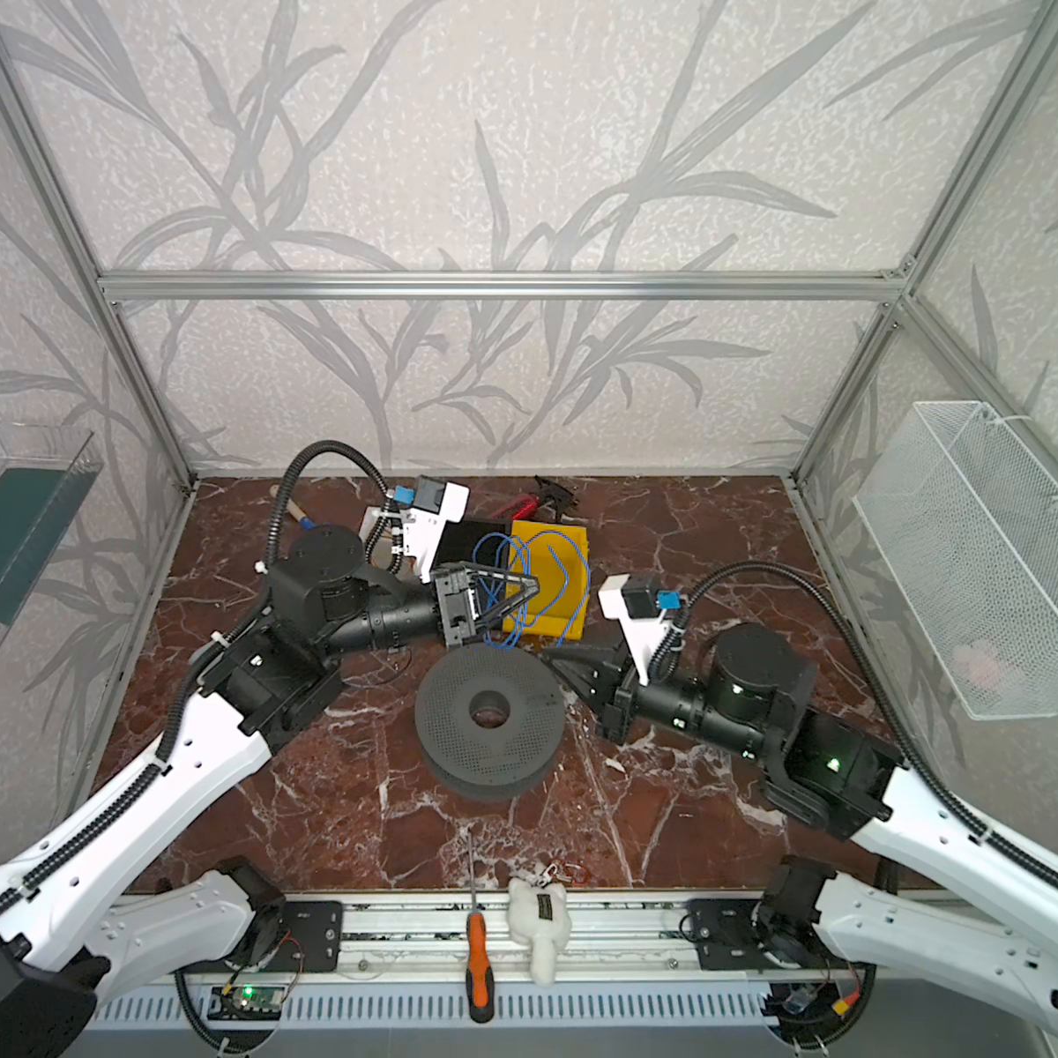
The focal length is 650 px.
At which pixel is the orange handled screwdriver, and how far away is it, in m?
(480, 980), 0.699 m
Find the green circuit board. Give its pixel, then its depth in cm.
(245, 1002), 72.1 cm
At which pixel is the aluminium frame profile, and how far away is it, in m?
(115, 287), 0.957 m
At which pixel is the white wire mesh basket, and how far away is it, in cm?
(1031, 599), 63.3 cm
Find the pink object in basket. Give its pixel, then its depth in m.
(972, 660), 0.749 m
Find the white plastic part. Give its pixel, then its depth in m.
(539, 914), 0.735 m
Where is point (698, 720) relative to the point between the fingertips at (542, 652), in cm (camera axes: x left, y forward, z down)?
-12.5, -8.1, 4.3
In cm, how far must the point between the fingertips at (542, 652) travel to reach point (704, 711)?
15.9
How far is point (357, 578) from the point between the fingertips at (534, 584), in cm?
17.8
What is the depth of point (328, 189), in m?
0.880
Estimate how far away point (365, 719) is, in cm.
92.7
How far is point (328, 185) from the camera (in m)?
0.878
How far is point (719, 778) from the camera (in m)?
0.877
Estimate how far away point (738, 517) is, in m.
1.174
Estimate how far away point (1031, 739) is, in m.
0.784
